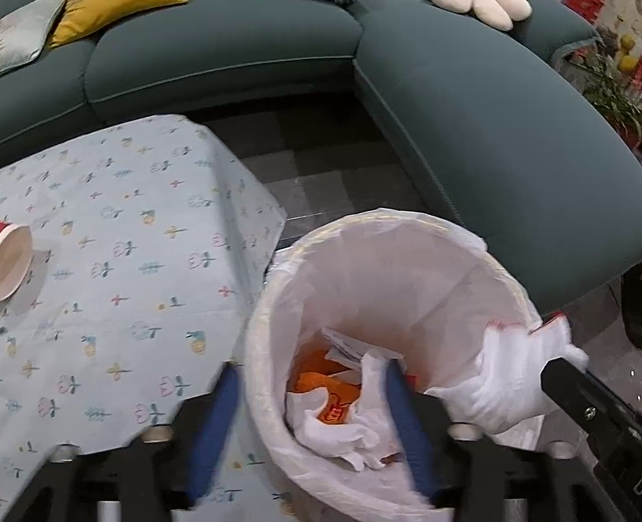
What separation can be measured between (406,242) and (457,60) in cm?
60.1

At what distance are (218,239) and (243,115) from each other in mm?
909

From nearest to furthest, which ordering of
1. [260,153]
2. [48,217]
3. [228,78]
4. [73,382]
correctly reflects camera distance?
[73,382], [48,217], [228,78], [260,153]

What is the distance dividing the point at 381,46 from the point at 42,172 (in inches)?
29.27

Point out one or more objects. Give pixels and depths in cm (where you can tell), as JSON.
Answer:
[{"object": "teal sofa", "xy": [225, 55], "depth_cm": 67.4}, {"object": "tipped red-and-white paper cup", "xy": [0, 261]}, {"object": "pale blue flowered cloth", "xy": [114, 261], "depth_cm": 27.0}, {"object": "white glove", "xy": [336, 428], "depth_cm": 32.0}, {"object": "white liner", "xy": [420, 261], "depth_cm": 33.2}]

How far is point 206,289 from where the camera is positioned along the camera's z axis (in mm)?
267

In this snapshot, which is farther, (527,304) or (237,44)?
(237,44)

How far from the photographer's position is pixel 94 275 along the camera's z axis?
0.853ft

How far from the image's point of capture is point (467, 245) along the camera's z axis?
0.298m

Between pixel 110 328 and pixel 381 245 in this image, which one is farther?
pixel 381 245

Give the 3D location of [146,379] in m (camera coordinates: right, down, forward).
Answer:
(-0.131, 0.089, 0.223)

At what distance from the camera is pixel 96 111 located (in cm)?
64.5

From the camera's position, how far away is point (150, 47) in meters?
0.610

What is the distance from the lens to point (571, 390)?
111 mm

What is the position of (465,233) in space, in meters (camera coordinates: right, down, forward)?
(0.136, -0.027, 0.301)

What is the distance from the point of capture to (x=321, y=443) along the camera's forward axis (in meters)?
0.314

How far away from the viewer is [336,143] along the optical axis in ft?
3.395

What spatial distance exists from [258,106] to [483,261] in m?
1.024
